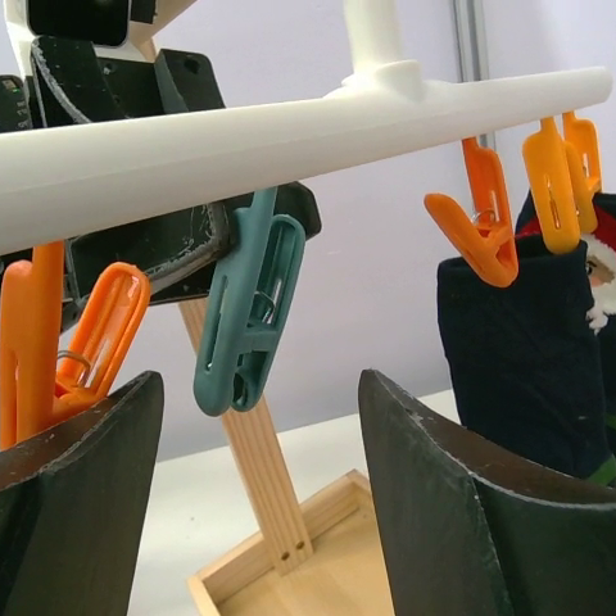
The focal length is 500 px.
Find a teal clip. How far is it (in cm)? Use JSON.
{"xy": [254, 279], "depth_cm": 12.8}
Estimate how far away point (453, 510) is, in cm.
7.5
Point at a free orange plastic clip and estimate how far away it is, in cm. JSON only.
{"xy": [40, 394], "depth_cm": 10.7}
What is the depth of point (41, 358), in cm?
10.5
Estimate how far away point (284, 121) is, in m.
0.119
